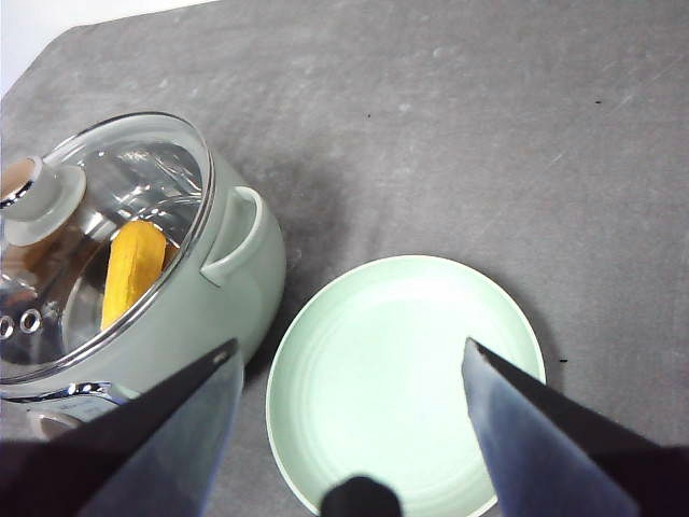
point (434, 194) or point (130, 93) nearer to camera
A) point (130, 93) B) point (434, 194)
B) point (434, 194)
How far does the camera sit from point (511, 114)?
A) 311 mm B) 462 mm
B) 462 mm
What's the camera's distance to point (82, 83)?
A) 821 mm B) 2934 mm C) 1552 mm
A) 821 mm
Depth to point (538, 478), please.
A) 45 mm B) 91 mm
B) 91 mm
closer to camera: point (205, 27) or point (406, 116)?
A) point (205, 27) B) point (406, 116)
B) point (406, 116)
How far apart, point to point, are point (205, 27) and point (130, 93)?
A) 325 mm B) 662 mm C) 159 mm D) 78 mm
C) 159 mm
